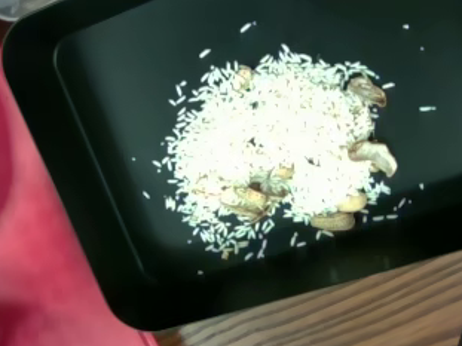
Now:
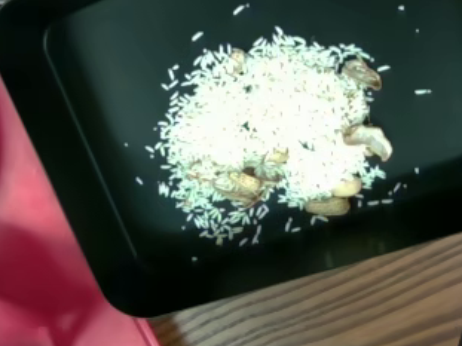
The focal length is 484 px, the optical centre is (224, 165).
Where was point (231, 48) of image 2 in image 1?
[238, 65]
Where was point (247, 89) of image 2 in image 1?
[253, 106]
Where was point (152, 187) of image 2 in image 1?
[158, 201]
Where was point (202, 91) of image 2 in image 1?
[209, 107]
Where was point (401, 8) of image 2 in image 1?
[406, 26]
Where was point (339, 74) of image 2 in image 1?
[344, 91]
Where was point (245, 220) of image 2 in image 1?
[251, 234]
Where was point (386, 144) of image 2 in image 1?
[391, 160]
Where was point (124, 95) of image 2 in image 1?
[132, 111]
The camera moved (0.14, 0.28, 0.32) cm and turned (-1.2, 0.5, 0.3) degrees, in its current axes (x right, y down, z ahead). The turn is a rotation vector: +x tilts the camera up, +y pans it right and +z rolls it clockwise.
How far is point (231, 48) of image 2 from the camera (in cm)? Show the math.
Same point in image 1: (238, 65)
Lens distortion: small
Without the rotation = (238, 65) rotated by (1.2, -0.5, -0.3) degrees = (233, 54)
Disparity in y = 54 - 48 = 6 px, too small to triangulate
Depth ≈ 26.7 cm
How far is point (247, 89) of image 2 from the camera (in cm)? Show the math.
Same point in image 1: (253, 106)
Lens distortion: small
Without the rotation = (253, 106) rotated by (1.2, -0.5, -0.3) degrees = (249, 96)
Disparity in y = 96 - 89 = 7 px, too small to triangulate
Depth ≈ 27.1 cm
